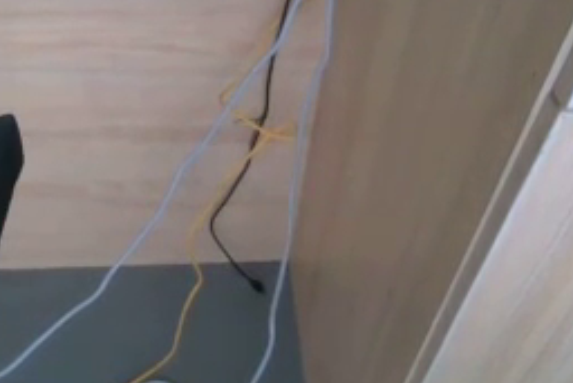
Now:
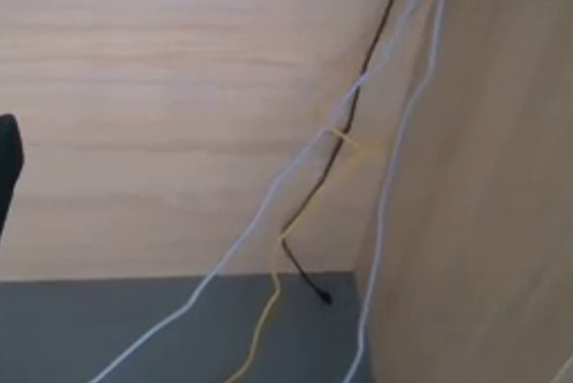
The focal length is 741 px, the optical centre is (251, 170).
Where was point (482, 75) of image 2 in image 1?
[365, 57]
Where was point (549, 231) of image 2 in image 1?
[410, 211]
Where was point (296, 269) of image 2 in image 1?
[225, 259]
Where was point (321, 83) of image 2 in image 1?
[231, 70]
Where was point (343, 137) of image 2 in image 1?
[255, 125]
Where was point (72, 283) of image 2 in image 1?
[4, 272]
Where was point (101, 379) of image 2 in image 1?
[26, 366]
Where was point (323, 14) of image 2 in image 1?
[224, 0]
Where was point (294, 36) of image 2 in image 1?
[198, 23]
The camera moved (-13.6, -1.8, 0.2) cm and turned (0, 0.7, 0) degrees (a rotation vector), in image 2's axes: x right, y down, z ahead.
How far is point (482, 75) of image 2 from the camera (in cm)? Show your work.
In image 1: (365, 57)
Lens distortion: small
Corrected for the turn = (365, 57) rotated by (0, -0.7, 0) degrees = (356, 57)
Shift in x = 356 - 482 = -126 px
Pixels from centre = 356 - 251 = 105 px
Depth = (focal length · move right - pixels from centre · move ahead) / shift = (741 · (-13.6) - 105 · 0.2) / (-126) = (-10077.6 - 21) / (-126) = -10098.6 / (-126) = 80.1 cm
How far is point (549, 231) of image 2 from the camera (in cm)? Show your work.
In image 1: (410, 211)
Lens distortion: small
Corrected for the turn = (410, 211) rotated by (0, -0.7, 0) degrees = (401, 211)
Shift in x = 401 - 549 = -148 px
Pixels from centre = 401 - 251 = 150 px
Depth = (focal length · move right - pixels from centre · move ahead) / shift = (741 · (-13.6) - 150 · 0.2) / (-148) = (-10077.6 - 30) / (-148) = -10107.6 / (-148) = 68.3 cm
